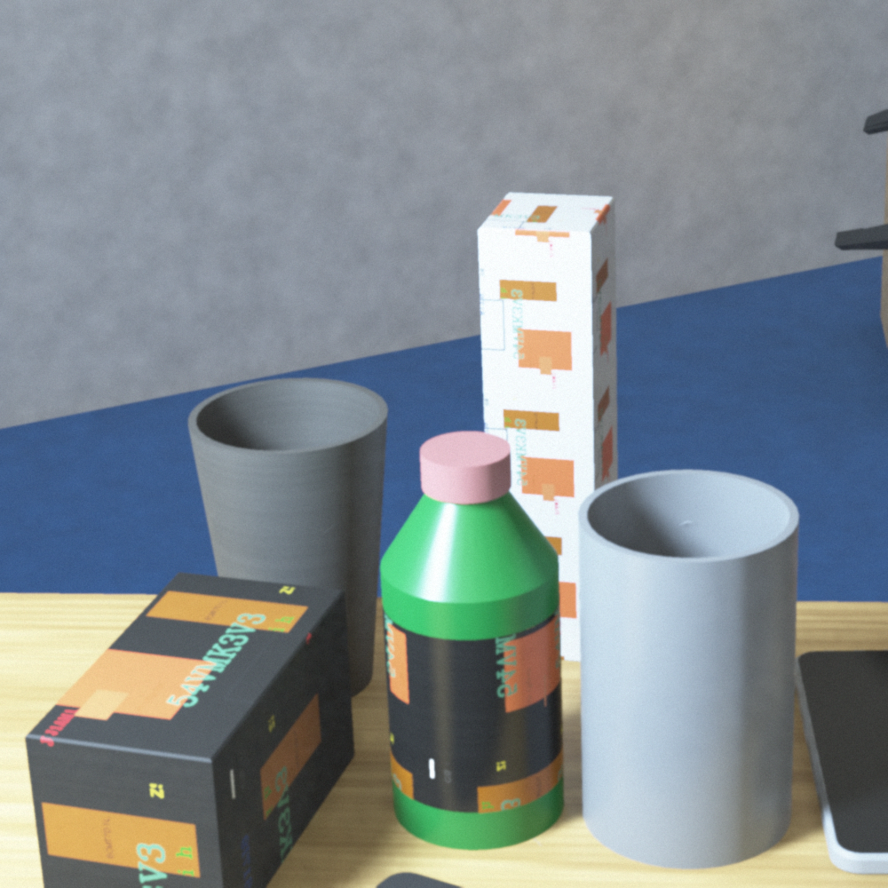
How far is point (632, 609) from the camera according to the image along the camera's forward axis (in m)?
0.734

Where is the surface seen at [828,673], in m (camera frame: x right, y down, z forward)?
(0.146, 0.087, 0.868)

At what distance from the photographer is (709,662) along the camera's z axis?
73.5 cm

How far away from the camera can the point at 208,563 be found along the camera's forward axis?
296.7cm

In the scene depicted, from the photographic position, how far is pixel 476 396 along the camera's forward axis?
3.467 m

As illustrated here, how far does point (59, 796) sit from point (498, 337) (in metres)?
0.243

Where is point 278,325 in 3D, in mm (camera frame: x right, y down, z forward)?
(-257, -184, 3556)

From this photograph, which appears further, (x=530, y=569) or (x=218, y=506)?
(x=218, y=506)

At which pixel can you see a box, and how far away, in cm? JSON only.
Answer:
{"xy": [552, 363], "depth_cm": 85.3}

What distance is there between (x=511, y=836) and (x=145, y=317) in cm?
273.8

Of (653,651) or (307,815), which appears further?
(307,815)

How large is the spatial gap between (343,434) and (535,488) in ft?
0.254

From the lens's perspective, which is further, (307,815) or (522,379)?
(522,379)

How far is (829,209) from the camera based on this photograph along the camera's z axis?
3.922m

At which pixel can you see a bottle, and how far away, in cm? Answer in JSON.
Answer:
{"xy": [473, 655], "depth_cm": 75.1}

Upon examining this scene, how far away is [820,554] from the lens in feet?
9.588

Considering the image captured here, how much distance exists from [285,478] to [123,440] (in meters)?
2.569

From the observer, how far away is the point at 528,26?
3560 mm

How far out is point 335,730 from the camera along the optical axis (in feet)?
2.679
